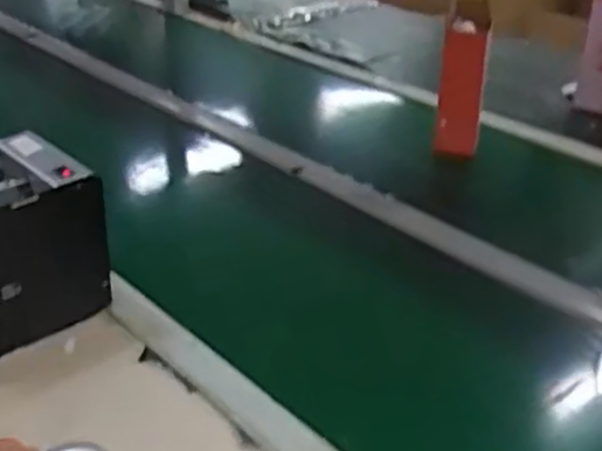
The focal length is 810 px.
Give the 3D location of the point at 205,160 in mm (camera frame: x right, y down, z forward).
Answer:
(-259, -175, 2137)

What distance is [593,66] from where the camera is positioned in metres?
1.210

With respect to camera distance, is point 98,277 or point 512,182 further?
point 512,182

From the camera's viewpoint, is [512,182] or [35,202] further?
[512,182]

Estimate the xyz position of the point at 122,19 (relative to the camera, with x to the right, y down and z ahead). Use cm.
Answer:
(-37.1, -42.6, 161.0)

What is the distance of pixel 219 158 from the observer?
2.112 metres

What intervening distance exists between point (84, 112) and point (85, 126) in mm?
28

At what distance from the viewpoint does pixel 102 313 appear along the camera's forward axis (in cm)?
73.8

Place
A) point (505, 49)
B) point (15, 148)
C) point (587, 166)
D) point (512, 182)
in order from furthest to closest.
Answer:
point (505, 49) → point (512, 182) → point (587, 166) → point (15, 148)

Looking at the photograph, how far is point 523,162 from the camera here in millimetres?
1201

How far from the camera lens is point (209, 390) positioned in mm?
665

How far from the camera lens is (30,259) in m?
0.664

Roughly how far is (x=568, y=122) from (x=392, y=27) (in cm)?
52.8

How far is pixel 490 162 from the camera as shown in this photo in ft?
4.060

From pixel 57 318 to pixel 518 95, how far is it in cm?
91.7

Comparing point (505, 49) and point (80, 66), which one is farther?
point (505, 49)

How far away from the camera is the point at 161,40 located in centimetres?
164.7

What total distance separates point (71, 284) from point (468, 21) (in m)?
0.619

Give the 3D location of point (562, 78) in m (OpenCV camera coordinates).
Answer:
(0.420, -0.240, 1.328)

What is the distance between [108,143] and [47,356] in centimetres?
81.0

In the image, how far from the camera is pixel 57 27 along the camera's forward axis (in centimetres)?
159.4

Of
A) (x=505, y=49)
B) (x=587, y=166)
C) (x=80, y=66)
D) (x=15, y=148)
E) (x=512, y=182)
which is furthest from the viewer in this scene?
(x=505, y=49)

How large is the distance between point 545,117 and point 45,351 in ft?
3.002
